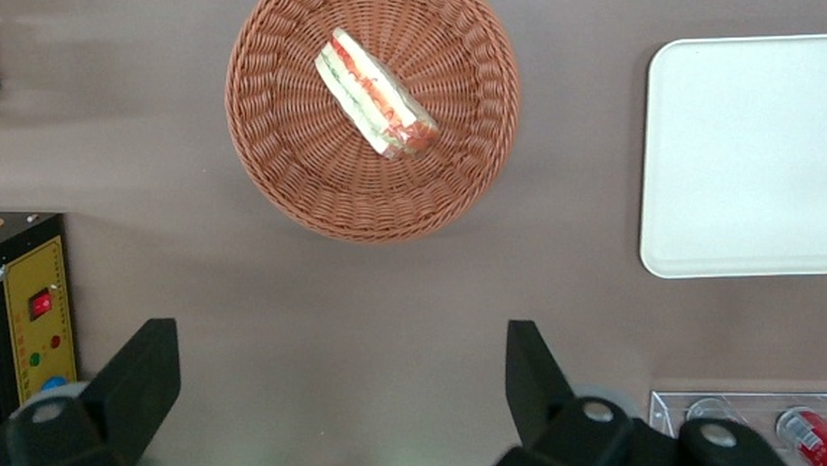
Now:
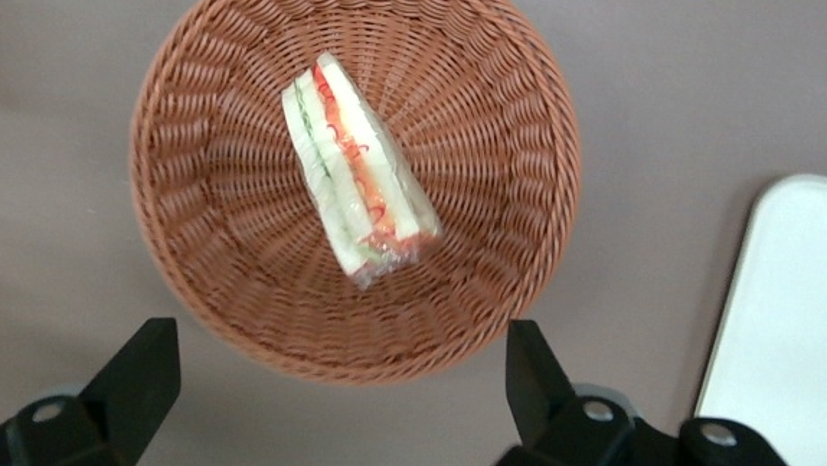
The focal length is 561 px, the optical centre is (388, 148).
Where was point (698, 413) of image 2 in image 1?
[643, 219]
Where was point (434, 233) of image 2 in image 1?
[430, 126]
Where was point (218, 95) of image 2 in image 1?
[272, 73]
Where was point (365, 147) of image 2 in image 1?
[375, 79]
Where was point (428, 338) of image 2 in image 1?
[444, 200]
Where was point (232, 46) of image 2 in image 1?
[276, 38]
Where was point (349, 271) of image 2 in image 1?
[381, 151]
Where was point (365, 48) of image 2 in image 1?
[361, 19]
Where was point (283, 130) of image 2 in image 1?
[320, 86]
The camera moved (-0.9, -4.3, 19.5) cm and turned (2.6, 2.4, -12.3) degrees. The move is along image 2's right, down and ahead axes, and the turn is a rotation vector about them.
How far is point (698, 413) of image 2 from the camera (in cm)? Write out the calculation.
In image 1: (643, 219)
Lens distortion: small
With the camera's turn undone = (643, 219) rotated by (-2.6, -2.4, 12.3) degrees = (594, 293)
Parallax in y = 293 − 413 = -120 px
Pixels from centre = 293 − 148 = 145 px
Depth = (focal length × move down − pixels from centre × move ahead) / parallax = (561 × (-4.3) − 145 × 19.5) / (-120) = (-2412.3 − 2827.5) / (-120) = -5239.8 / (-120) = 43.7 cm
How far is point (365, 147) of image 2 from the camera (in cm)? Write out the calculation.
In image 1: (375, 79)
Lens distortion: small
With the camera's turn undone = (375, 79) rotated by (-2.6, -2.4, 12.3) degrees = (364, 101)
Parallax in y = 101 − 147 = -46 px
Pixels from centre = 101 − 148 = -47 px
Depth = (focal length × move down − pixels from centre × move ahead) / parallax = (561 × (-4.3) − (-47) × 19.5) / (-46) = (-2412.3 − (-916.5)) / (-46) = -1495.8 / (-46) = 32.5 cm
